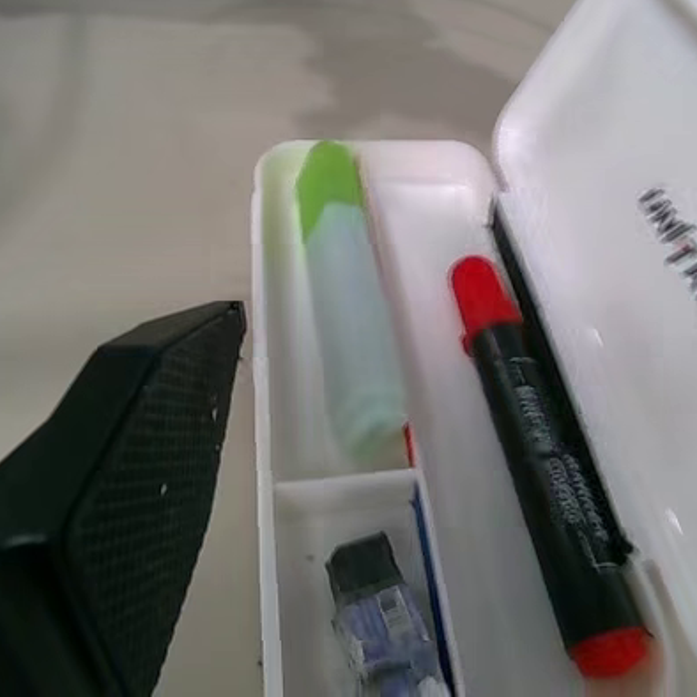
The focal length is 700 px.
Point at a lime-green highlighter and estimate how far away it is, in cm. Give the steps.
Position in the image: (363, 386)
Endpoints: (314, 308), (384, 298)
Size in pixels = sqrt((384 - 314)**2 + (308 - 298)**2) = 71 px
Physical size ~ 2.2 cm
Depth = focal length * physical size / size in pixels = 700 * 2.2 / 71 = 21.7 cm
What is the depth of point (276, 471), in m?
0.196
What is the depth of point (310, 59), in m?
0.348
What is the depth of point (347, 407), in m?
0.204
